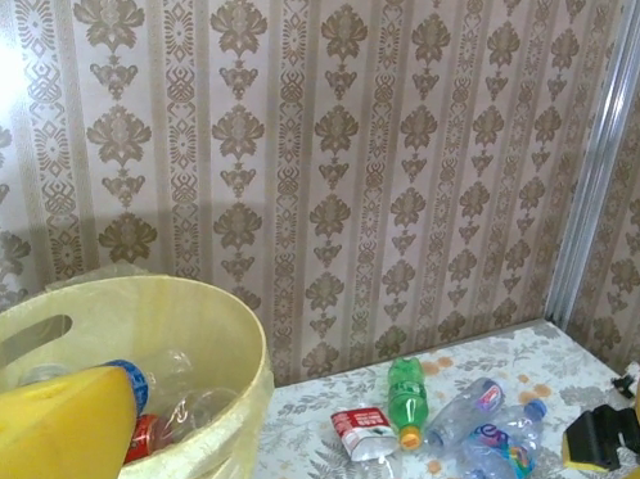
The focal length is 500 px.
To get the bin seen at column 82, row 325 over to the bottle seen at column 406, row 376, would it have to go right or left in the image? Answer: right
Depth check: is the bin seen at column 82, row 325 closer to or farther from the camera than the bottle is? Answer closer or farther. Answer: closer
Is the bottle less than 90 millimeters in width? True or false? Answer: true
